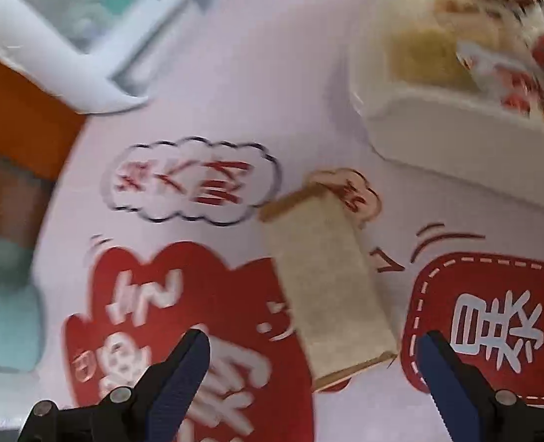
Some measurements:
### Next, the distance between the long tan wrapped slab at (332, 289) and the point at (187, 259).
12.2 centimetres

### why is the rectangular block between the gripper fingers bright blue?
it's tan, not blue

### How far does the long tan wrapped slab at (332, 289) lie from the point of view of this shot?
17.7 centimetres

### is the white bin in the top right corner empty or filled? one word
filled

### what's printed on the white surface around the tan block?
red and white cartoon-style graphics

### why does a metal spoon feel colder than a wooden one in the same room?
Metal conducts heat away from your hand faster than wood does.

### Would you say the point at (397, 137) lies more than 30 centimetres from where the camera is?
no

